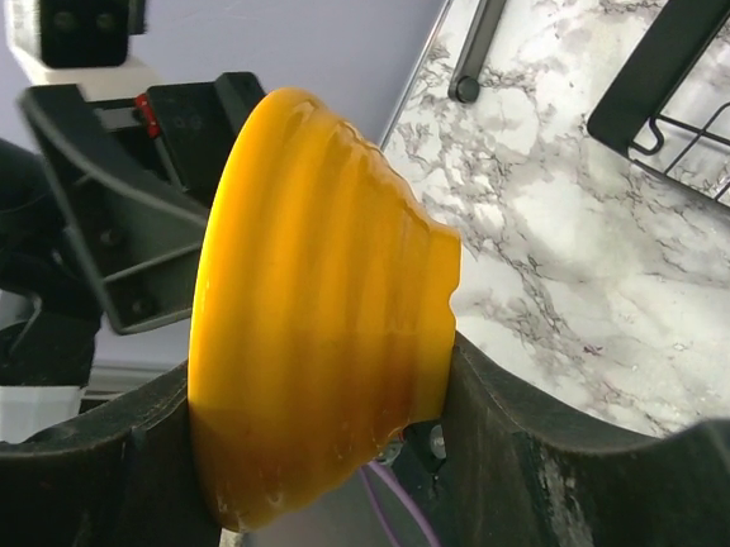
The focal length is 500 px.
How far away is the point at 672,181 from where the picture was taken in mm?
306

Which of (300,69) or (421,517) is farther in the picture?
(300,69)

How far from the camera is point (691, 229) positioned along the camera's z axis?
1.038 ft

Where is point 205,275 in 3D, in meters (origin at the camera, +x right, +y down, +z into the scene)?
(-0.029, 0.000, 0.090)

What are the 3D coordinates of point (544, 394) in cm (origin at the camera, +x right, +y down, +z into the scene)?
(3.3, 2.3, 9.2)

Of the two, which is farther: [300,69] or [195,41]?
[300,69]

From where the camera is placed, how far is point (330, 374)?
9.8 centimetres

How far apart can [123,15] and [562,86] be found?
340 millimetres

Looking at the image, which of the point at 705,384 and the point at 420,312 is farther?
the point at 705,384

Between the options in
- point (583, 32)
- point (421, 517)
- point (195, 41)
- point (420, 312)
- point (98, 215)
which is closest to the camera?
point (420, 312)

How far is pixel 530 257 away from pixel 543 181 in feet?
0.21

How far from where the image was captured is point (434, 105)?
1.818ft

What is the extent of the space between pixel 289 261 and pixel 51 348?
0.899ft

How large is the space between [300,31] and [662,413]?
0.52 meters

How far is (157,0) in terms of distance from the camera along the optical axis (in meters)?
0.50

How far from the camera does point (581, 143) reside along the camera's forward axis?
0.39 meters

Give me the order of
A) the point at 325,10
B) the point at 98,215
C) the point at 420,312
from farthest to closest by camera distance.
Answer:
the point at 325,10, the point at 98,215, the point at 420,312

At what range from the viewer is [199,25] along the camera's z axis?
52.5 centimetres

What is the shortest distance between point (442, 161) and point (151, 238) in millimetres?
396

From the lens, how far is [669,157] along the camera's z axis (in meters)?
0.33

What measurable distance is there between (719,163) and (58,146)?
1.176 feet

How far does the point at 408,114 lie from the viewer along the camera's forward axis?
59.3 cm

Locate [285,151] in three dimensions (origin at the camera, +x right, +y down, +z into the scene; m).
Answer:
(-0.016, -0.025, 0.103)
